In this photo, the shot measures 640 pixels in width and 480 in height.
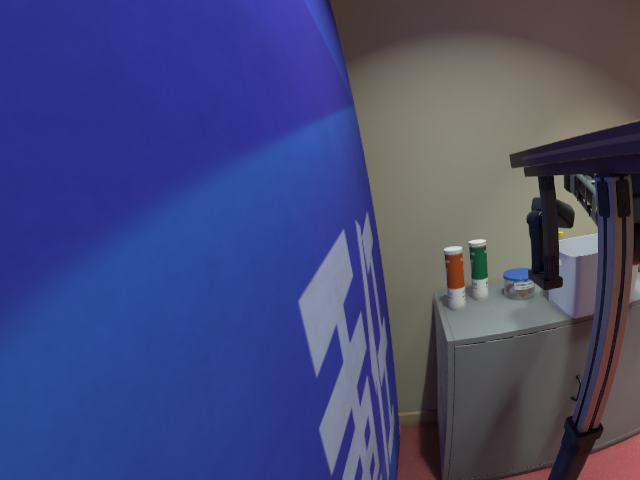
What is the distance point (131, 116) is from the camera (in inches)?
4.96

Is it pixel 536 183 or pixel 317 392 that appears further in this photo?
pixel 536 183

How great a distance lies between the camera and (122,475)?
84 mm

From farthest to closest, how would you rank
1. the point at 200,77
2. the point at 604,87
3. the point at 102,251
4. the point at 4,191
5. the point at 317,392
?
the point at 604,87
the point at 317,392
the point at 200,77
the point at 102,251
the point at 4,191

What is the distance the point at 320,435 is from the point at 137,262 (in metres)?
0.302

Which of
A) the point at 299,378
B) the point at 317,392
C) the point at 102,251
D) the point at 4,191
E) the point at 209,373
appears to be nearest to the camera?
the point at 4,191

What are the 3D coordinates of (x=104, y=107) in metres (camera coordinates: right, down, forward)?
(-0.099, -0.061, 0.109)

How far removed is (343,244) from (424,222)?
927mm

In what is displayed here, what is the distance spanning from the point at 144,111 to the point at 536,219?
0.711 meters

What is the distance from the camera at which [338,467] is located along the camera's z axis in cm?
35.7

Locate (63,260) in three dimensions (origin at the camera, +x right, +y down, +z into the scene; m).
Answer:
(-0.096, 0.008, 0.087)

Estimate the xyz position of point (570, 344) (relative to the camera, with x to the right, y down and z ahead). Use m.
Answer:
(0.907, 0.378, 0.811)

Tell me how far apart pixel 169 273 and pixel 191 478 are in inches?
4.49

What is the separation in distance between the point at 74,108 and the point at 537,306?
1.325 meters

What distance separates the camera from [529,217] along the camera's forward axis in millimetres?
583

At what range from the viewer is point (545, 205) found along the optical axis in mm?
504

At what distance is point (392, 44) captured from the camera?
1.263 meters

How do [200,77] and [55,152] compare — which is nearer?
[55,152]

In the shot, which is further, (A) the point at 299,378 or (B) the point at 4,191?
(A) the point at 299,378

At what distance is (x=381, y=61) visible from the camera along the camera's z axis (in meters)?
1.294

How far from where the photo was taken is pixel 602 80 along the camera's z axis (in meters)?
0.982

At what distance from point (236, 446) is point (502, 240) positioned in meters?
1.470

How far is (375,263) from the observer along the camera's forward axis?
3.481 feet
